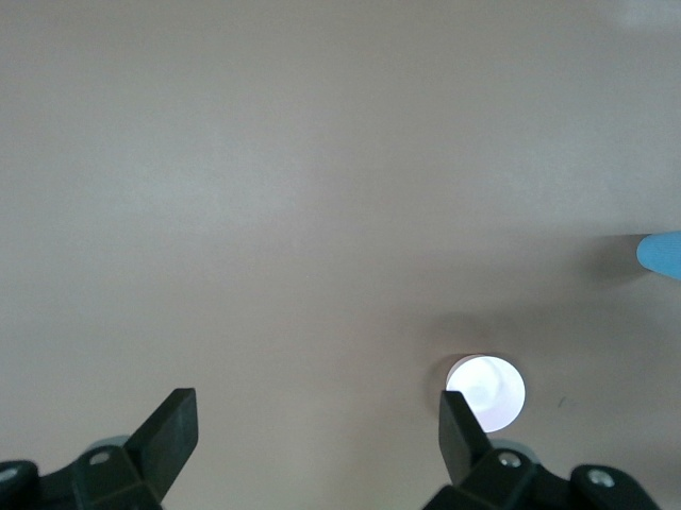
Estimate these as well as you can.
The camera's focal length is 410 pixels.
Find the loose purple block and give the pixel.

not found

From the camera, how far is the blue cup, in mm? Number only.

566

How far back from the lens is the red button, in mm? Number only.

no red button in view

